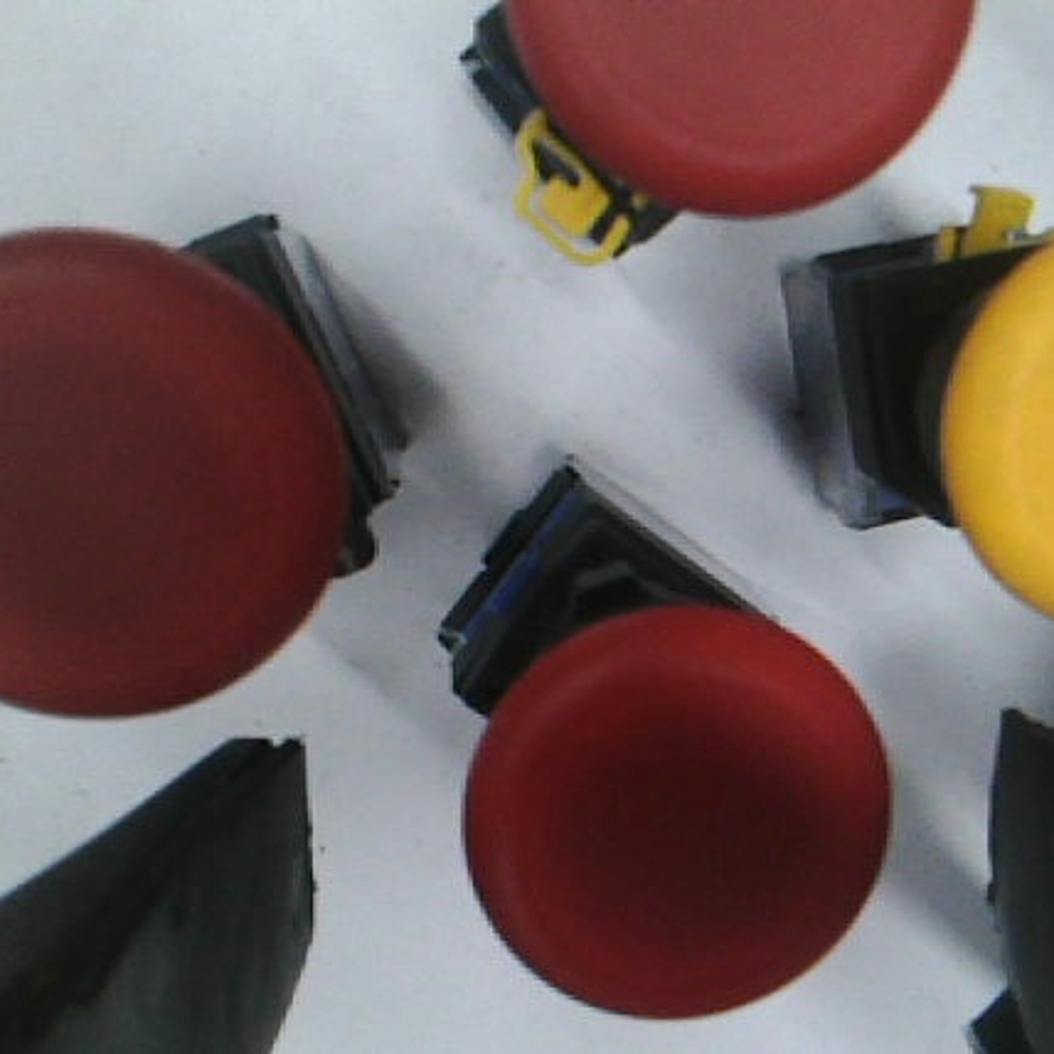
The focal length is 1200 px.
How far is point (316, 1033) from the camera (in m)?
0.186
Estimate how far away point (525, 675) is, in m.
0.106
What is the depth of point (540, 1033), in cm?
19.1
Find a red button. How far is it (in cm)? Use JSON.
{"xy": [102, 478], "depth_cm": 9.2}
